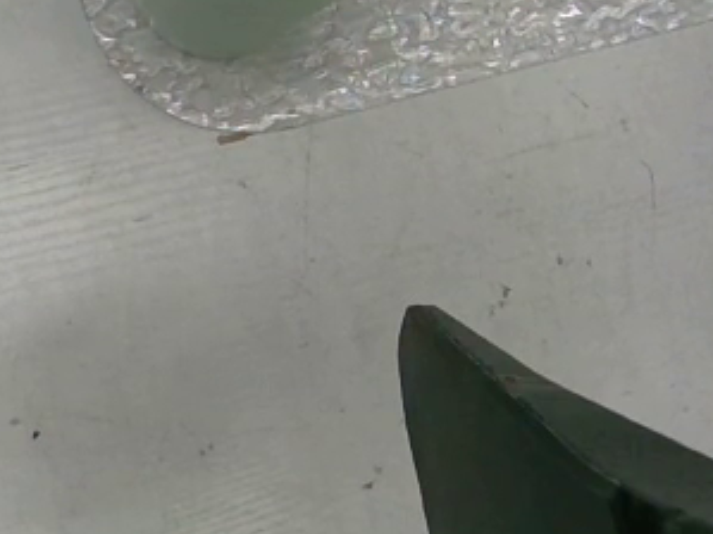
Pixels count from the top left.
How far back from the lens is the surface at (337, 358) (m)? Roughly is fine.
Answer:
0.34 m
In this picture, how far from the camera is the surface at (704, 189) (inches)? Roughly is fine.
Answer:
15 in
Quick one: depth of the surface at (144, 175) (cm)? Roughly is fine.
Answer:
32 cm
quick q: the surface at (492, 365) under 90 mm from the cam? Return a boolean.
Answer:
false
